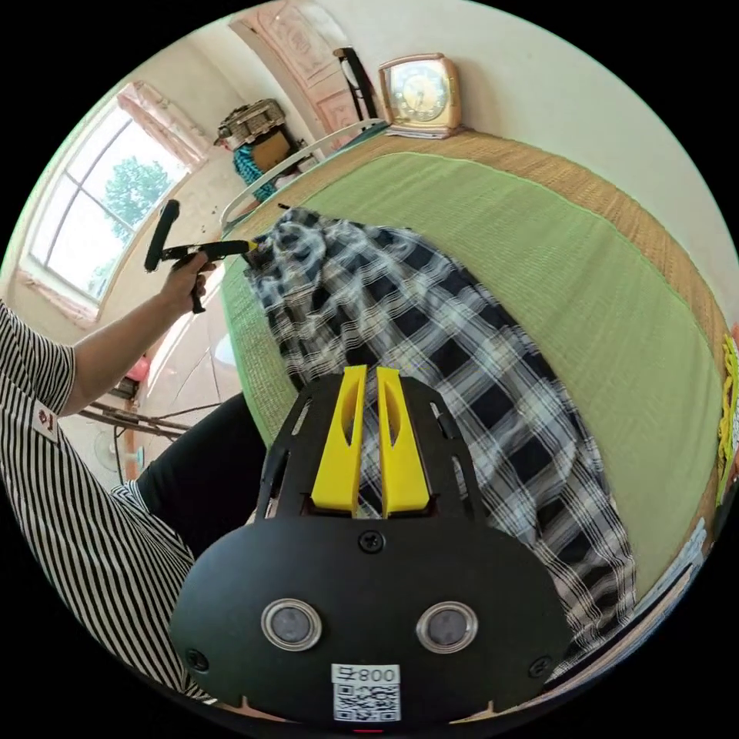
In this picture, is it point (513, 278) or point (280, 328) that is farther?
point (280, 328)

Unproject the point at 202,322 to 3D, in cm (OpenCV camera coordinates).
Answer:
(-148.9, -47.3, 149.8)

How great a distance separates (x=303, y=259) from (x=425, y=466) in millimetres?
395

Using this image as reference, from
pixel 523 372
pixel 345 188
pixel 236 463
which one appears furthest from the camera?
pixel 345 188

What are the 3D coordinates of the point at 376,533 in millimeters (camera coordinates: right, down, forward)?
(1, 41, 47)

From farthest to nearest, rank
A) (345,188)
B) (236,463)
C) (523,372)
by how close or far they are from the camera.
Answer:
(345,188) → (236,463) → (523,372)

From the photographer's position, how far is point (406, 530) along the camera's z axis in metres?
0.047

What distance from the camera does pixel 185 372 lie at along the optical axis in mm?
1396

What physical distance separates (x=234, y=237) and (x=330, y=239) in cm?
49.1

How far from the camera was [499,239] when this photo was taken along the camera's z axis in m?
0.251

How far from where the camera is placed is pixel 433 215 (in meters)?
0.305

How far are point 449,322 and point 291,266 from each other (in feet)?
0.985

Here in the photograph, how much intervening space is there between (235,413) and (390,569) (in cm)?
31.2

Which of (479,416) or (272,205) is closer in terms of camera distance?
(479,416)

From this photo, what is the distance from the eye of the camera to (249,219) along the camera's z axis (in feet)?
1.843

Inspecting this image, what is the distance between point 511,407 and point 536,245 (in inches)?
10.00

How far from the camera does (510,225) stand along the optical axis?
0.827 feet

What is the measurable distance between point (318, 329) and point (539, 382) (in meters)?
0.271

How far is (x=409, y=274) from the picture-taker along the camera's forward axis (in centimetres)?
27.4

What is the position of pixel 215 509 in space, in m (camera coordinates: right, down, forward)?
(-0.227, 0.190, 0.225)

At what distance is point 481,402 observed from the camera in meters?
0.194

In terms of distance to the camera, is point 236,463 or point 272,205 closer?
point 236,463

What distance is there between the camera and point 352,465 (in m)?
0.069
